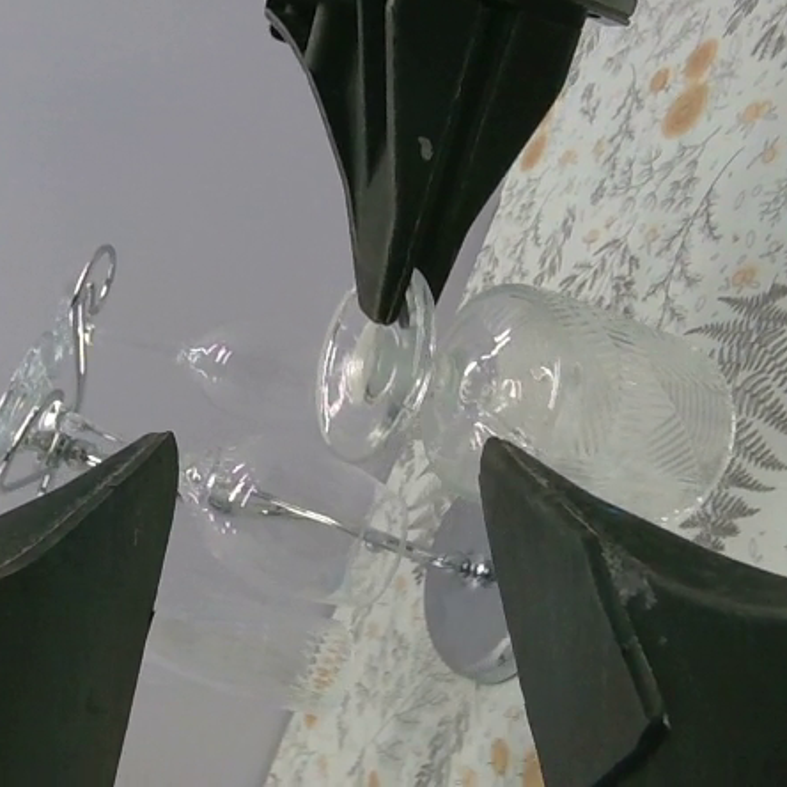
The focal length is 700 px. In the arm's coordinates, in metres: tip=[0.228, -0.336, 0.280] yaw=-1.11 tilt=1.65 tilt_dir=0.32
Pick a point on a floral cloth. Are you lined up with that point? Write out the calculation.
Floral cloth: pixel (713, 185)
Spot straight below the gripper: right of the picture
Gap right in the picture ≈ 0.034 m, ignoring height (the point only appears left of the landing spot because of the viewpoint)
Gap up in the picture ≈ 0.310 m
Picture right, in the arm's axes = (cos(yaw), sin(yaw)) = (cos(-1.11), sin(-1.11)) = (0.445, -0.896)
Picture up, in the arm's axes = (-sin(yaw), cos(yaw)) = (0.896, 0.445)
Move = gap right * picture right + gap up * picture up = 0.034 * (0.445, -0.896) + 0.310 * (0.896, 0.445) = (0.293, 0.107) m
Target = tip + move = (0.228, -0.336) + (0.293, 0.107) = (0.521, -0.229) m
Distance to move = sqrt(0.293^2 + 0.107^2) = 0.312 m
Lined up (within 0.02 m)? 0.312 >= 0.02, so no
